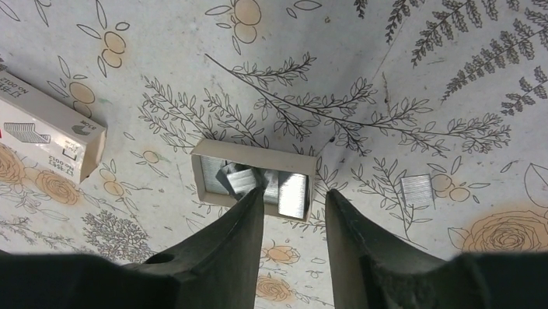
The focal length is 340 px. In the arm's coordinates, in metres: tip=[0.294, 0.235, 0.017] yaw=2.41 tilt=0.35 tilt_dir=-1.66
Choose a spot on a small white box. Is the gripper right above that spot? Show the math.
Small white box: pixel (25, 120)
Going straight down, the gripper lands at: (294, 191)
Offset right in the picture ≈ -0.125 m
Offset up in the picture ≈ 0.026 m
Picture right, in the arm's axes = (cos(yaw), sin(yaw)) = (cos(2.41), sin(2.41)) = (-0.744, 0.668)
Picture up, in the arm's axes = (-sin(yaw), cos(yaw)) = (-0.668, -0.744)
Move = offset right · picture right + offset up · picture up = -0.125 · (-0.744, 0.668) + 0.026 · (-0.668, -0.744) = (0.076, -0.103) m
Goal = tip + move = (0.294, 0.235) + (0.076, -0.103) = (0.370, 0.132) m
Distance to move = √(0.076² + (-0.103)²) = 0.128 m
Lined up (within 0.02 m)? 0.128 ≥ 0.02, so no
